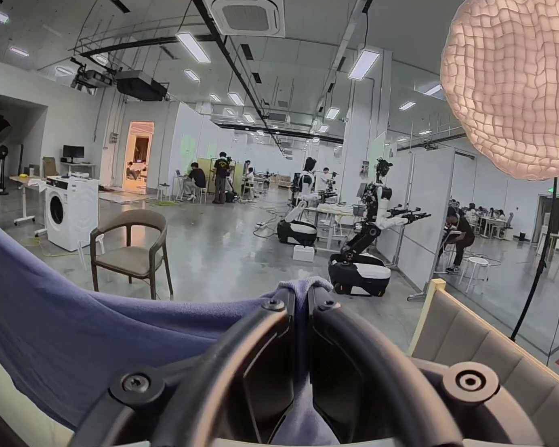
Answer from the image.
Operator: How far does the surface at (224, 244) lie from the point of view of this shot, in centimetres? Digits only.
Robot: 367.6
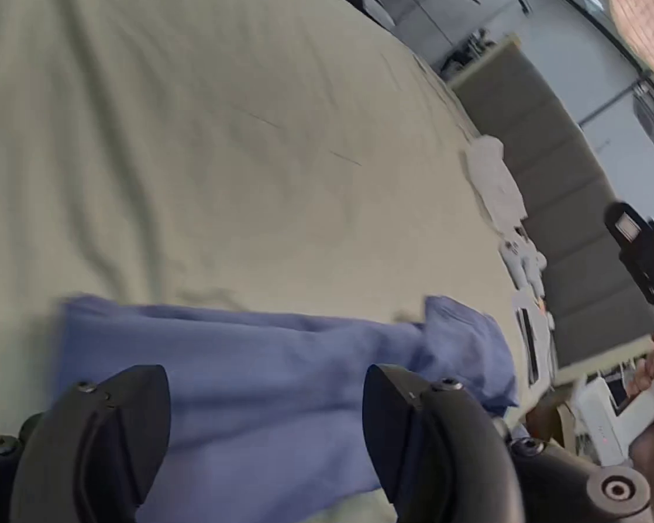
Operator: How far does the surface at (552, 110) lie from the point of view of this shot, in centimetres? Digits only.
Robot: 91.5
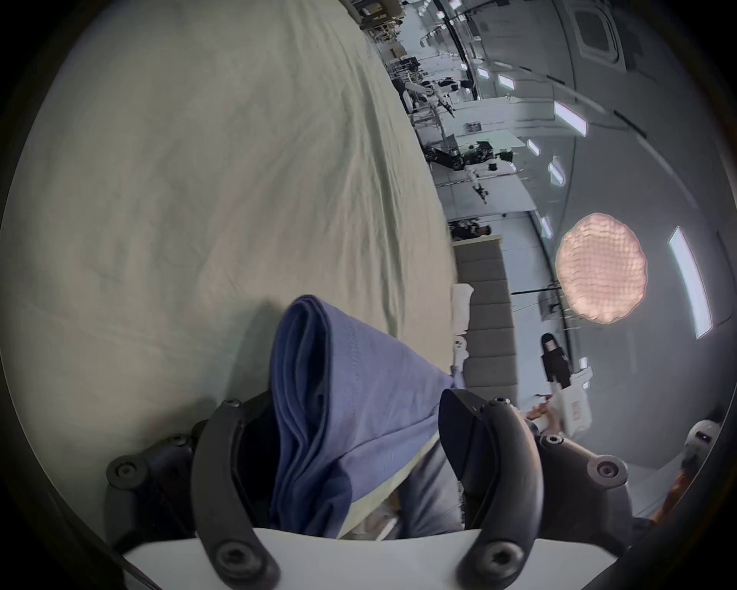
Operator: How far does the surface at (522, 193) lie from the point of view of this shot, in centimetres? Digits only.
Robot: 255.1
